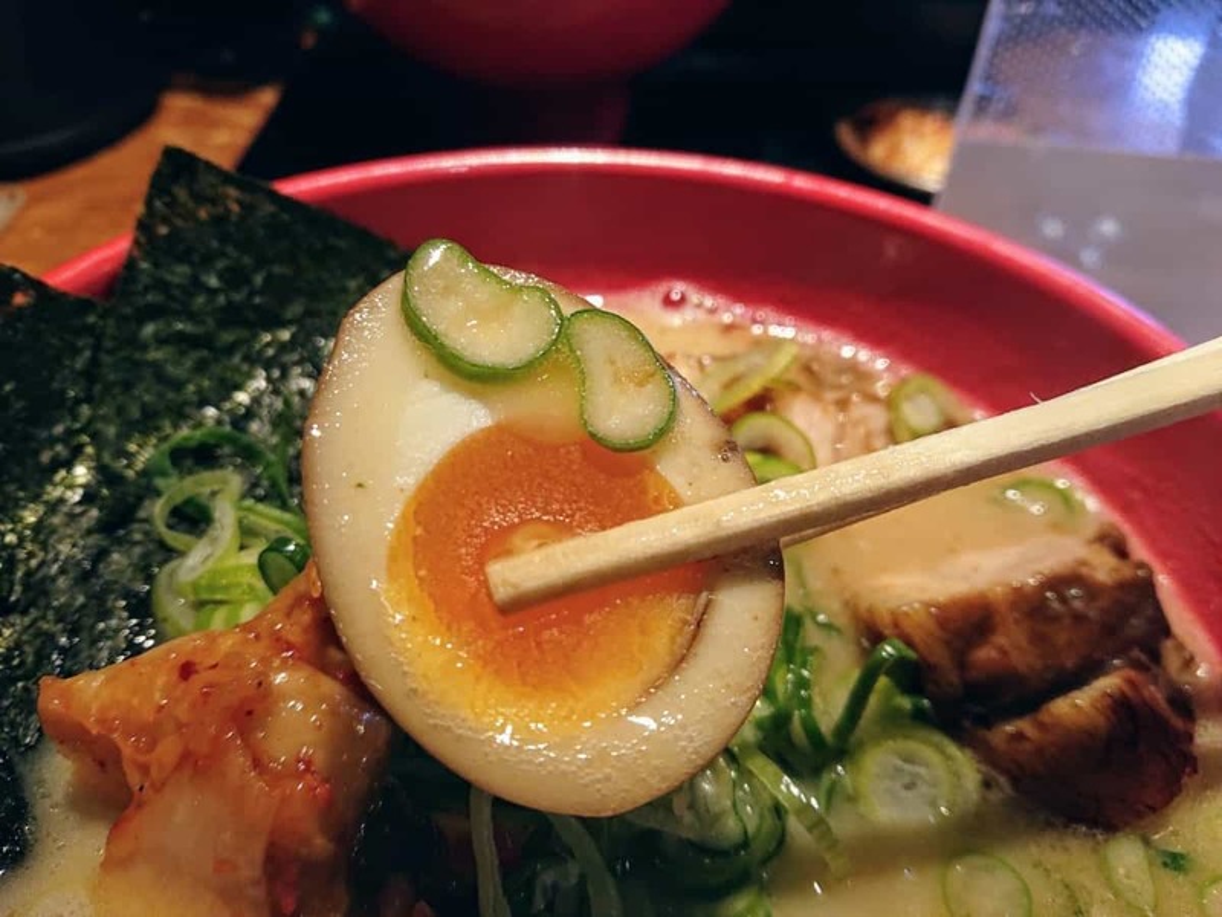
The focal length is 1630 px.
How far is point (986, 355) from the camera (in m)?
0.241
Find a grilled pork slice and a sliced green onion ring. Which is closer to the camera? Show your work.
Grilled pork slice: pixel (1015, 612), depth ≈ 19.4 cm
Sliced green onion ring: pixel (477, 314), depth ≈ 16.3 cm
Comparison: 16.3 < 19.4
Answer: sliced green onion ring
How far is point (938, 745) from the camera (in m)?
0.197
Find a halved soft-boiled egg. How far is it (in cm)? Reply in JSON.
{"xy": [504, 476], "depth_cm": 16.2}
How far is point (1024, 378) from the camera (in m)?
0.238
